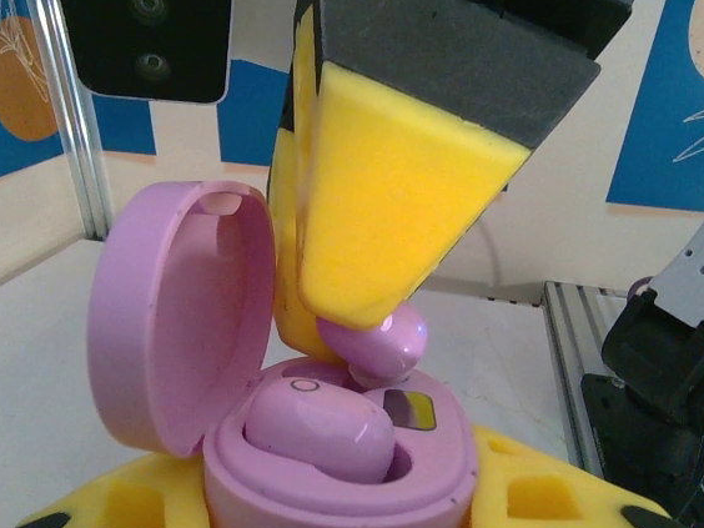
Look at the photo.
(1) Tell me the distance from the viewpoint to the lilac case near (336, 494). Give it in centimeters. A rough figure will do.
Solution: 6
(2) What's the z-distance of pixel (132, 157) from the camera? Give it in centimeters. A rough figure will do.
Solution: 77
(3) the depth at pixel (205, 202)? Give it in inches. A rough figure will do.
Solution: 3
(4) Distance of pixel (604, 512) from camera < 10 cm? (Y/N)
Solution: Y.
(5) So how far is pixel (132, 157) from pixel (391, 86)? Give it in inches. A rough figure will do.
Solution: 31
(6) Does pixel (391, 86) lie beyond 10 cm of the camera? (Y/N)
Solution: N.
